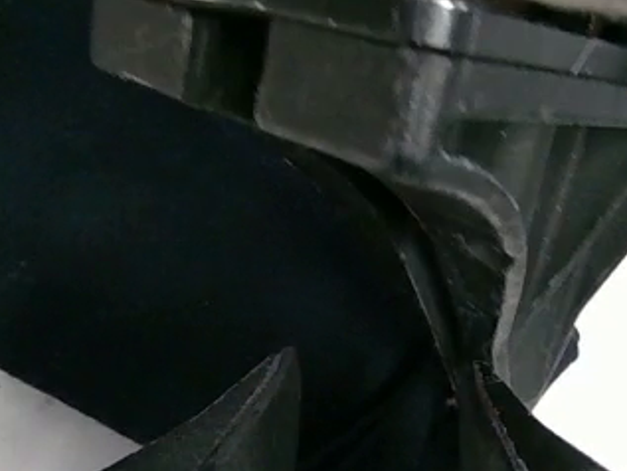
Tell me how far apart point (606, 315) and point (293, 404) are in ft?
0.47

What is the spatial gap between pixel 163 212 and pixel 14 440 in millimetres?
54

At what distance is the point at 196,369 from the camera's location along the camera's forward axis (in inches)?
6.52

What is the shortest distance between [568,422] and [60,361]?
0.14m

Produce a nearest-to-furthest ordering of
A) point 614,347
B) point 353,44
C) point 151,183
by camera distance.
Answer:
1. point 353,44
2. point 151,183
3. point 614,347

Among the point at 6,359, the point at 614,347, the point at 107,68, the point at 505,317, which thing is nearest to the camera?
the point at 107,68

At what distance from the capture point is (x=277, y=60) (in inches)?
3.10

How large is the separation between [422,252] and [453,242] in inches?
0.78

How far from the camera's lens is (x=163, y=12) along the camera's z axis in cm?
9.1

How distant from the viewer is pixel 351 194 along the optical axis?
126mm

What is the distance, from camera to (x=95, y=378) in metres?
0.15

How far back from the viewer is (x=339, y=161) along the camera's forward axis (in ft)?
0.38

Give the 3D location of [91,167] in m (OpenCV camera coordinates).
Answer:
(-0.045, -0.014, 0.166)

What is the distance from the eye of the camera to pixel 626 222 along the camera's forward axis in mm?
142

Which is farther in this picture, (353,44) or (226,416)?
(226,416)

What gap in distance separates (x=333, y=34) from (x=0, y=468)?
109 mm

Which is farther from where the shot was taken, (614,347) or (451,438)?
(614,347)

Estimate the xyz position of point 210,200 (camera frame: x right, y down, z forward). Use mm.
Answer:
(-22, -7, 177)

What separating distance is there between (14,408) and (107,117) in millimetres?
62

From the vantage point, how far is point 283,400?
12.9cm

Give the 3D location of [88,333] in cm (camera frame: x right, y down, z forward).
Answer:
(-4.4, 1.9, 15.6)

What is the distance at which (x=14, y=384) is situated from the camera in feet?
0.49

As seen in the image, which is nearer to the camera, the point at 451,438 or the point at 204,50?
the point at 204,50
